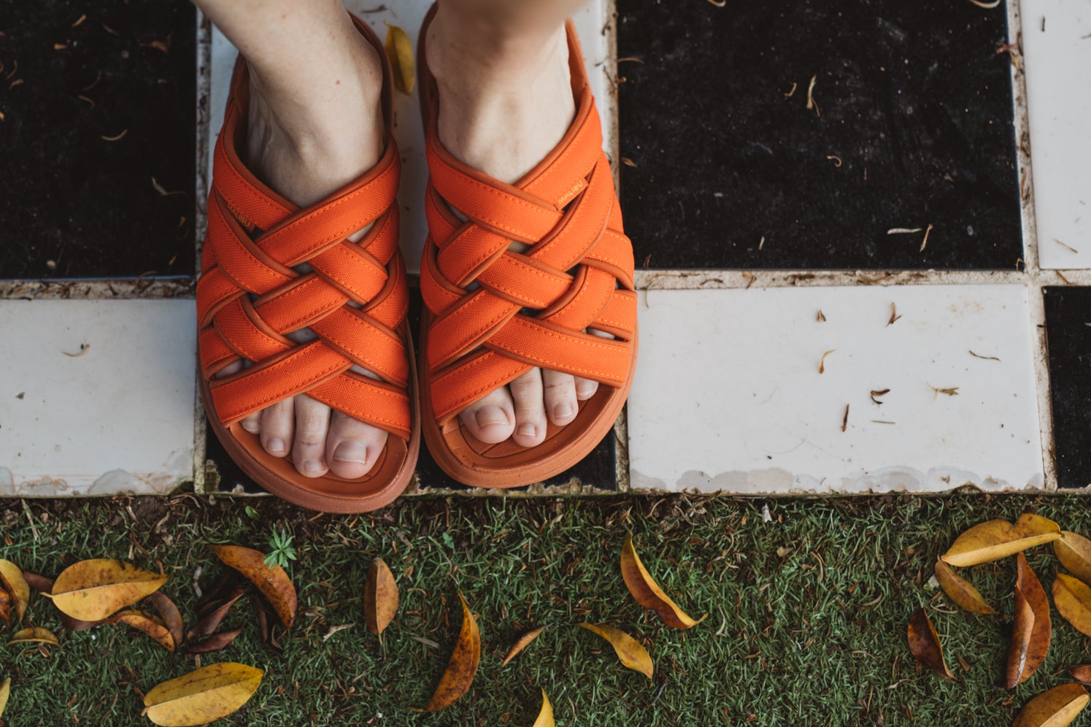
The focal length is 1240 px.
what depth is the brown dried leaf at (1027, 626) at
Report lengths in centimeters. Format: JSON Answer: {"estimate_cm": 60.4}
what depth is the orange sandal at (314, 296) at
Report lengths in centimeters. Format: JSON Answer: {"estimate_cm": 56.6}
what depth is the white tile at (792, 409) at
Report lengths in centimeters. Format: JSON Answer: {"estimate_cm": 63.3}
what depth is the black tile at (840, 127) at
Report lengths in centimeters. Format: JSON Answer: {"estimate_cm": 65.2}
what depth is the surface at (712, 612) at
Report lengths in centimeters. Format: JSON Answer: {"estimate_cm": 61.7}
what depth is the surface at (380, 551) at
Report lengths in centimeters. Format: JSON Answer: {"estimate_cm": 62.4}
